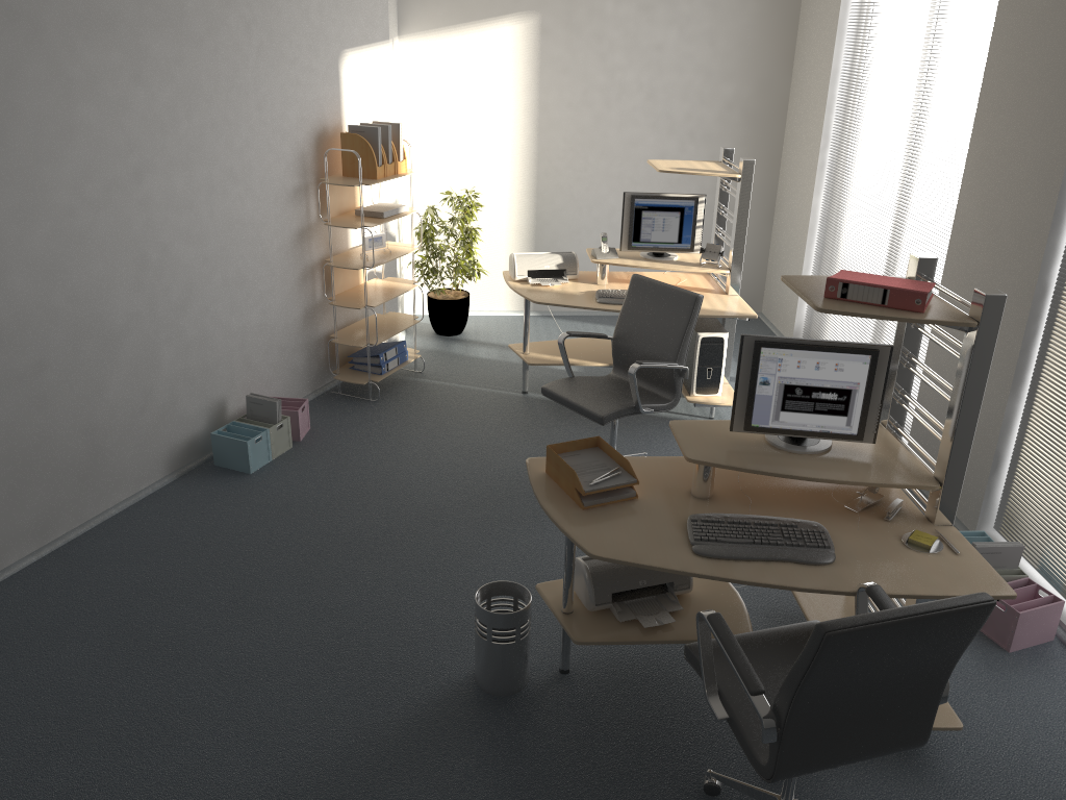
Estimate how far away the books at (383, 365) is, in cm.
616.1
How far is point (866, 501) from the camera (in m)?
3.31
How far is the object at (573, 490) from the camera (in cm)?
341.3
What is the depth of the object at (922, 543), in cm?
310.1
